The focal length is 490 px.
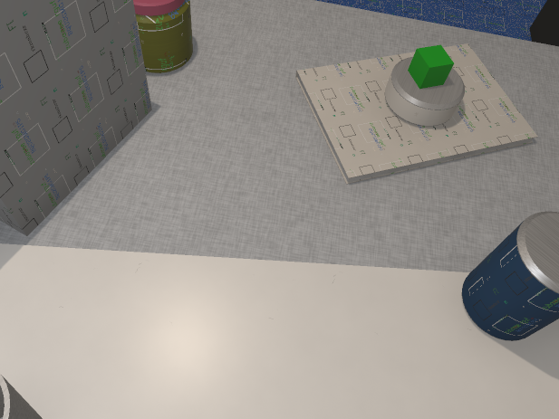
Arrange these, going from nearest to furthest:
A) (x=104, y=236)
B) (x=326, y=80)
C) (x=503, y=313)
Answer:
(x=503, y=313) → (x=104, y=236) → (x=326, y=80)

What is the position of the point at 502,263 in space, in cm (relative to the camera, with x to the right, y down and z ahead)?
(17.8, 4.3, 39.0)

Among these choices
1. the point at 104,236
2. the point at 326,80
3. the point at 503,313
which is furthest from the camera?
the point at 326,80

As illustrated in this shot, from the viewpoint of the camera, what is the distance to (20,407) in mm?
298

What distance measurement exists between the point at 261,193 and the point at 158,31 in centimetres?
20.9

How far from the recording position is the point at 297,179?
51.8 cm

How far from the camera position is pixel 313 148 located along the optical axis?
0.543 meters

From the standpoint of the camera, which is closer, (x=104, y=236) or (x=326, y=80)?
(x=104, y=236)

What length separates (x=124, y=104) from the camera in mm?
495

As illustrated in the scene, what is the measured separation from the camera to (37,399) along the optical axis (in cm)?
37.8

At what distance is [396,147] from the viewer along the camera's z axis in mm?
540

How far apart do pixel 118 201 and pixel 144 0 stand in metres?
0.210

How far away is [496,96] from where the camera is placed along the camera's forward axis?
0.601 metres

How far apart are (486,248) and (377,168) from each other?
0.450 feet

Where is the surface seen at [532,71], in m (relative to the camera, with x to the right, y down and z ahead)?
(0.336, -0.184, 0.651)

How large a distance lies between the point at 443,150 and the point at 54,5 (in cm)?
40.4

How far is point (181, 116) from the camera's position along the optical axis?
0.549 metres

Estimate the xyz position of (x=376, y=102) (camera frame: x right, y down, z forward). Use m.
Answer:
(0.114, -0.126, 0.574)

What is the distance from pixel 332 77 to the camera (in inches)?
23.22

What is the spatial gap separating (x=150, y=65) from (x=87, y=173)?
0.155m

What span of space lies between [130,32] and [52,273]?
23.1cm

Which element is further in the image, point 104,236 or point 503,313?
point 104,236
